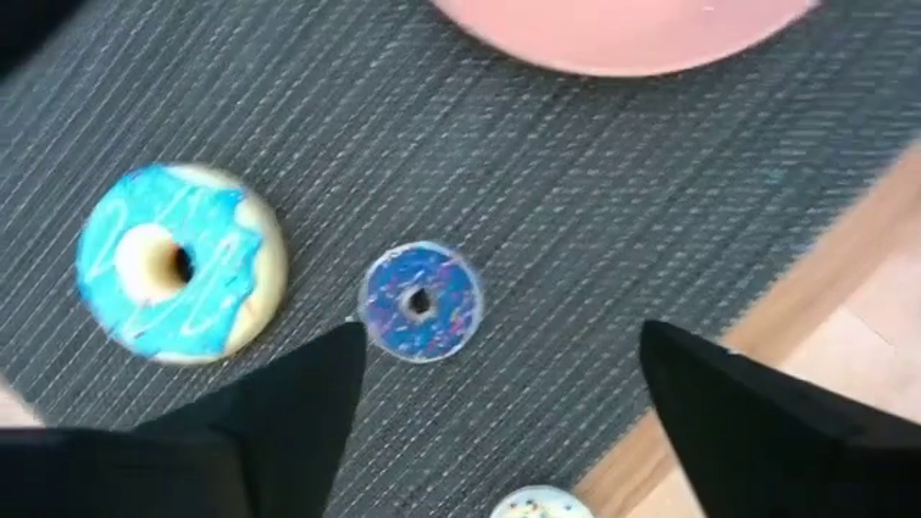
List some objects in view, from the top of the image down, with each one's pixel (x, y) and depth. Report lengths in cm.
pink plate: [597, 38]; 17.9 cm
blue frosted donut: [177, 264]; 19.0 cm
small blue donut: [420, 301]; 18.7 cm

